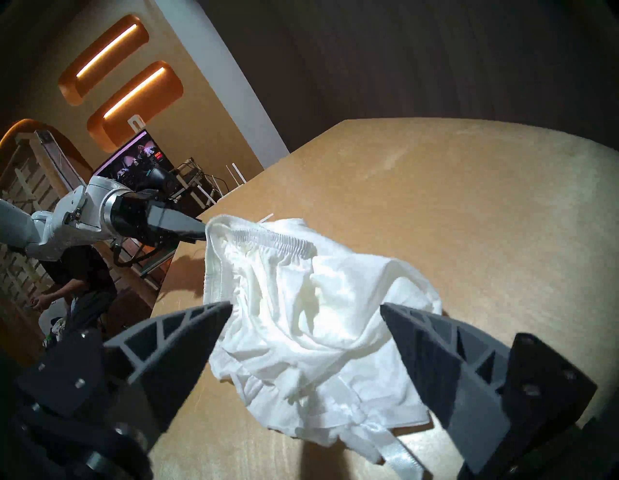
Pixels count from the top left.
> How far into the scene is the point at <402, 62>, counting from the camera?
Approximately 99.1cm
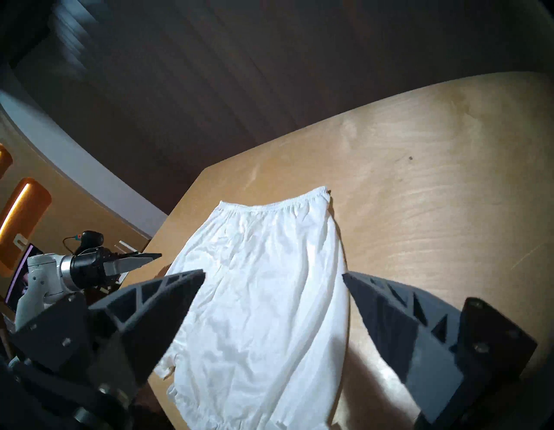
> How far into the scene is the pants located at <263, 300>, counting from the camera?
Approximately 25.1cm
